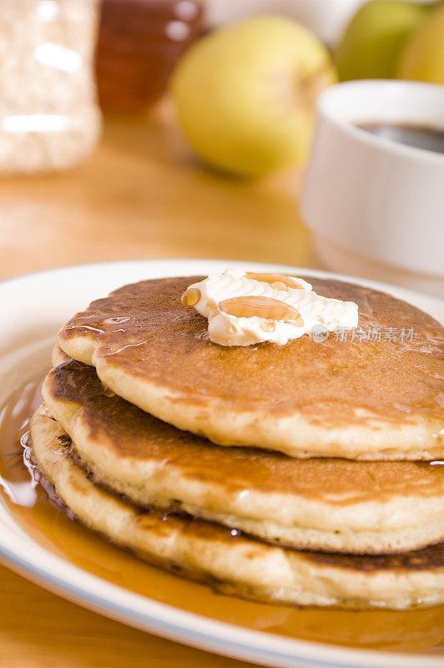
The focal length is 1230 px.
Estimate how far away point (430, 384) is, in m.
0.325
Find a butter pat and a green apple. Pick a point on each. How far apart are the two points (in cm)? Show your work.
Butter pat: at (264, 307), depth ≈ 32.6 cm
Green apple: at (251, 94), depth ≈ 53.8 cm
Offset across the image ≈ 9.8 cm
Depth offset = 53.8 − 32.6 = 21.2 cm
Straight-line distance = √(offset across the image² + depth offset²) = √(9.8² + 21.2²) = 23.4 cm
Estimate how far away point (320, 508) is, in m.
0.297
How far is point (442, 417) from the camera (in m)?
0.311
